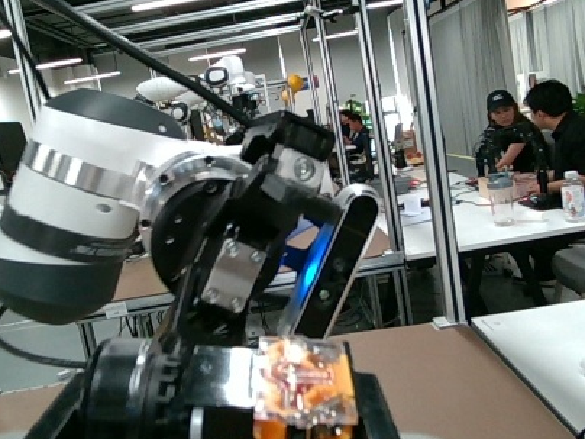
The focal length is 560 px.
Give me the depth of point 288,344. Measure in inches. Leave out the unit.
6.1
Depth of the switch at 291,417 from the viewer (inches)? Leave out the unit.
5.1
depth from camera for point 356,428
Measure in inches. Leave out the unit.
5.2
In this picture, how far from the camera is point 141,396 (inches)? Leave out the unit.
5.2
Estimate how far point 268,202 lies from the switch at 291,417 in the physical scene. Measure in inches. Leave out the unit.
6.6
